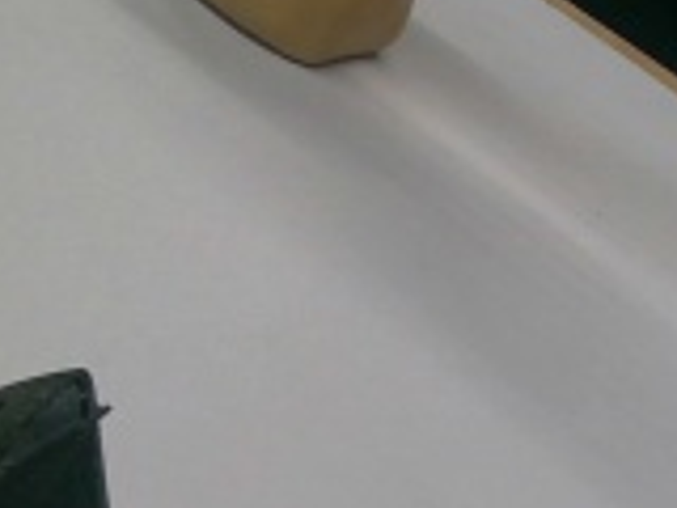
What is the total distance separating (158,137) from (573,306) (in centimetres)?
12.0

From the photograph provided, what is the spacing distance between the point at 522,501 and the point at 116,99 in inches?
5.91

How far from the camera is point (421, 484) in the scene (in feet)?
0.60

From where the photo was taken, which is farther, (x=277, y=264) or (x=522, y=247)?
(x=522, y=247)

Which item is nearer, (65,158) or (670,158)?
(65,158)

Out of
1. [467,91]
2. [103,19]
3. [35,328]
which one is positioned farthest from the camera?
[467,91]

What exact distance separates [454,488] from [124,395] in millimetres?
67

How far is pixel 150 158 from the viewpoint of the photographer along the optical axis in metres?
0.24

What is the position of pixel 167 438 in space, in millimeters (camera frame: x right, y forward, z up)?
(-31, 172, -34)

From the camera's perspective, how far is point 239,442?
176mm

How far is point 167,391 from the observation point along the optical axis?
0.18m

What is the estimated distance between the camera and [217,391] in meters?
0.18

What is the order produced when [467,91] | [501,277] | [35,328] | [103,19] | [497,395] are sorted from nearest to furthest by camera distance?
[35,328] < [497,395] < [501,277] < [103,19] < [467,91]

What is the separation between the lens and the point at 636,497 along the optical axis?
7.88 inches

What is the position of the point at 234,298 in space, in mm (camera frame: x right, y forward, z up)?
(-22, 208, -10)

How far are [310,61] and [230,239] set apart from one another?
10.5cm

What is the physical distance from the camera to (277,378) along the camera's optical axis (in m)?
0.19

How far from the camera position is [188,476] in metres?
0.17

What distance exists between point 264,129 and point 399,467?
0.401ft

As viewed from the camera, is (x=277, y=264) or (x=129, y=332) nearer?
(x=129, y=332)

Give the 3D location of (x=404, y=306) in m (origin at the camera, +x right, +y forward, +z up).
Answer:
(0.017, 0.228, -0.013)

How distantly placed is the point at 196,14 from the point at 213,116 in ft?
0.20

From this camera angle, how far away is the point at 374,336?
8.46 inches
